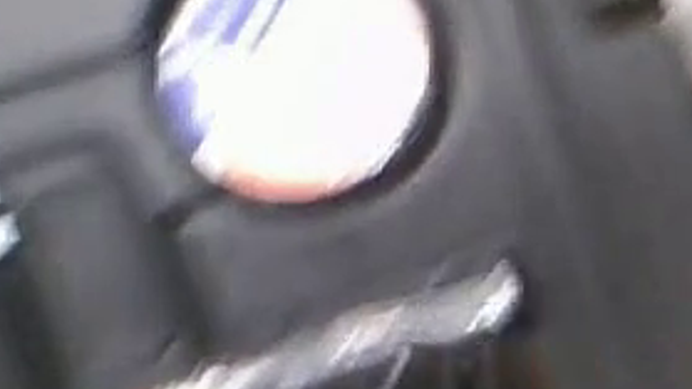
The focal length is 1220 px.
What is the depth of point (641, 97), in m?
0.256
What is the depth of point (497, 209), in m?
0.256
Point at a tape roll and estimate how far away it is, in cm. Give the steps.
Location: (296, 60)
Opposite edges: (157, 70), (432, 70)
Size in the image = 432 − 157 = 275 px
True size ≈ 5.5 cm
Distance = focal length × true size / size in the image = 1220 × 5.5 / 275 = 24.4 cm
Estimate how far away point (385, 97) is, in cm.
24.9
